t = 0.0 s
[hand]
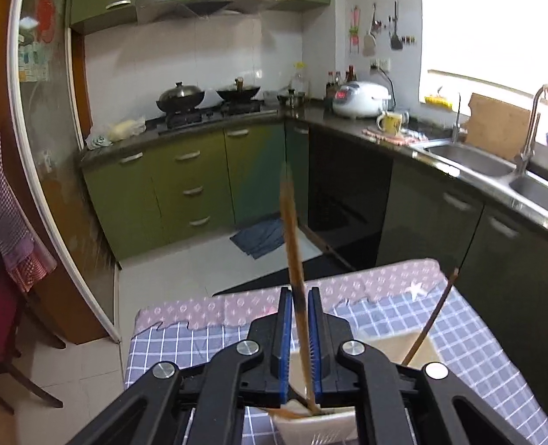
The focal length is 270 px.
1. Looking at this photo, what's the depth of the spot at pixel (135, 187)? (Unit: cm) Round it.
About 140 centimeters.
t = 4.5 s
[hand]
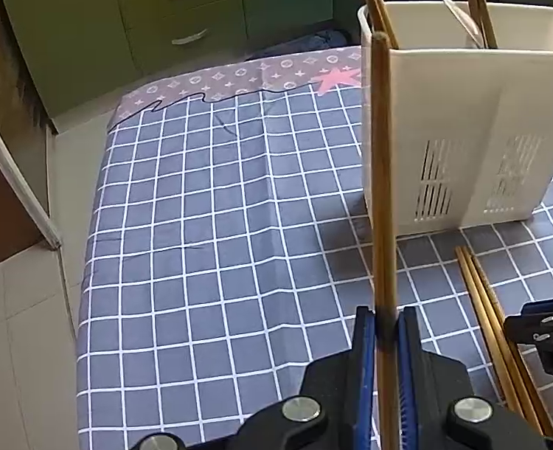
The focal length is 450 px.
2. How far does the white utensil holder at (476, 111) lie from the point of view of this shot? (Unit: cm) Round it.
About 23 centimeters.
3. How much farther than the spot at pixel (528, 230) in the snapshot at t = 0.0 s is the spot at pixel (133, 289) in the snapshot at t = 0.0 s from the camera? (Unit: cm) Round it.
About 98 centimeters.
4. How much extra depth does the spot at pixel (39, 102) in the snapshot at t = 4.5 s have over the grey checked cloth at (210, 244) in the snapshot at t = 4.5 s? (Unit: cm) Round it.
About 127 centimeters.
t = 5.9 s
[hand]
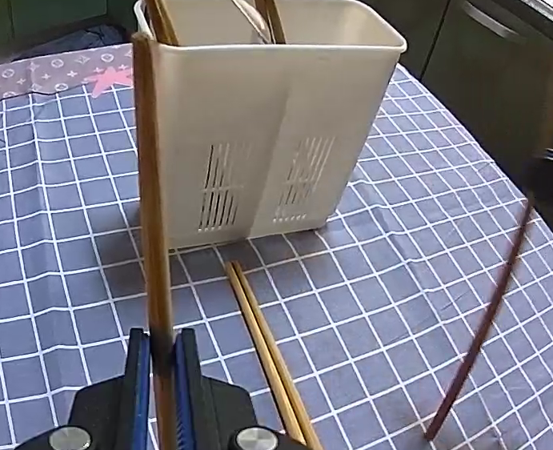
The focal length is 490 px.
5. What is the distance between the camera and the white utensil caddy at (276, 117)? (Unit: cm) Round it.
About 26 centimeters.
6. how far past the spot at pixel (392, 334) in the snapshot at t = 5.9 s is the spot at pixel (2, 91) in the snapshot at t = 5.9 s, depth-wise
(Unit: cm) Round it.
About 8 centimeters.
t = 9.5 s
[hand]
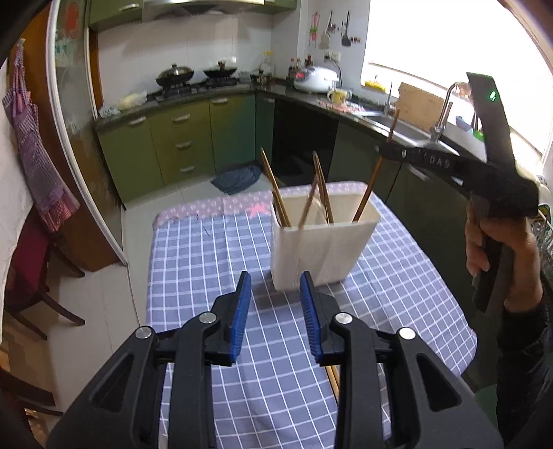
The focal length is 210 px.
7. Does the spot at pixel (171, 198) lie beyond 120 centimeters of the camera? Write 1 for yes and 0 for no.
1
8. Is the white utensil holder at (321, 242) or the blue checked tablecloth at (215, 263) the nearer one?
The white utensil holder.
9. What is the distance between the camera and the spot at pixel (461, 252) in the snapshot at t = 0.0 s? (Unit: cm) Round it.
About 73 centimeters.
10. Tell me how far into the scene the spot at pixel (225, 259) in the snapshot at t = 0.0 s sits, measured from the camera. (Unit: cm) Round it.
About 167 centimeters.
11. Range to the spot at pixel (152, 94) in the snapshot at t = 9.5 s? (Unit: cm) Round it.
About 137 centimeters.
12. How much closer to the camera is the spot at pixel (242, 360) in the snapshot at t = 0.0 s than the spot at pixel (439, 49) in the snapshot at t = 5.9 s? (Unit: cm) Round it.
82 centimeters.
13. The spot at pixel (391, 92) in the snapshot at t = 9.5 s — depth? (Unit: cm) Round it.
About 107 centimeters.
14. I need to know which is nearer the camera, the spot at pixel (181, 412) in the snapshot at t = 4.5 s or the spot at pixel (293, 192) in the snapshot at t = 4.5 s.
The spot at pixel (181, 412) in the snapshot at t = 4.5 s.
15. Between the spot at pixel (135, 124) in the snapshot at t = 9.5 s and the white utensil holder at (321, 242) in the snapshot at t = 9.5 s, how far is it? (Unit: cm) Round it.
About 153 centimeters.
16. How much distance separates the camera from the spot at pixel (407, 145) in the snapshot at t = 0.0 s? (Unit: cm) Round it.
About 92 centimeters.
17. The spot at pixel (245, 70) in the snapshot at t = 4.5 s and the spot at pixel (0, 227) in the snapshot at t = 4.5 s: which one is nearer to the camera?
The spot at pixel (245, 70) in the snapshot at t = 4.5 s.
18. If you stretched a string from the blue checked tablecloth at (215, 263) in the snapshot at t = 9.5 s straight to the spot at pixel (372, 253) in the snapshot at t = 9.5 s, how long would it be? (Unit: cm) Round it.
About 32 centimeters.
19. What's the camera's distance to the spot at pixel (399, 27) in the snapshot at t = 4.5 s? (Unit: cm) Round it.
About 25 centimeters.
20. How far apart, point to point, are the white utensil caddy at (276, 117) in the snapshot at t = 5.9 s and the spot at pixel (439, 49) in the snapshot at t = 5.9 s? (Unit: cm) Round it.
About 76 centimeters.
